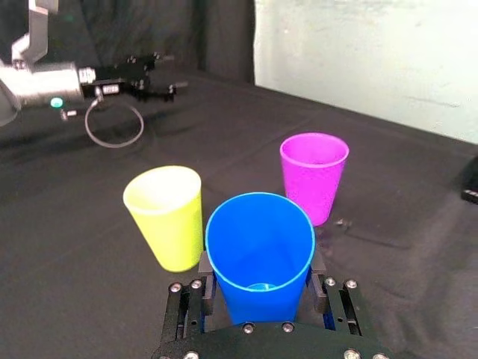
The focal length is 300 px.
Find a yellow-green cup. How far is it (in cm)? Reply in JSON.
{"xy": [161, 198], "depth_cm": 27.0}
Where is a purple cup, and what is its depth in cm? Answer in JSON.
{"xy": [312, 156], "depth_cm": 32.1}
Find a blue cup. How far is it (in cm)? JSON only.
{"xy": [259, 235], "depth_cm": 19.3}
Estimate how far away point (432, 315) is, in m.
0.225
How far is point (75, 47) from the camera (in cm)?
74.6
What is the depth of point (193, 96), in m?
0.671
